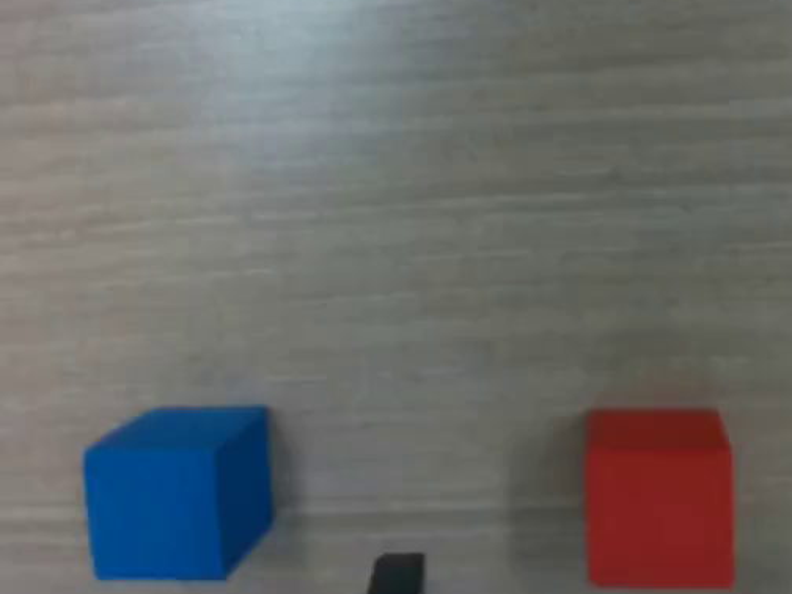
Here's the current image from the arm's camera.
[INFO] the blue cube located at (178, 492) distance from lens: 17.4 cm.
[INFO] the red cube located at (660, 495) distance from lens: 16.6 cm.
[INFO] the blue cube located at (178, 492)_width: 3.6 cm.
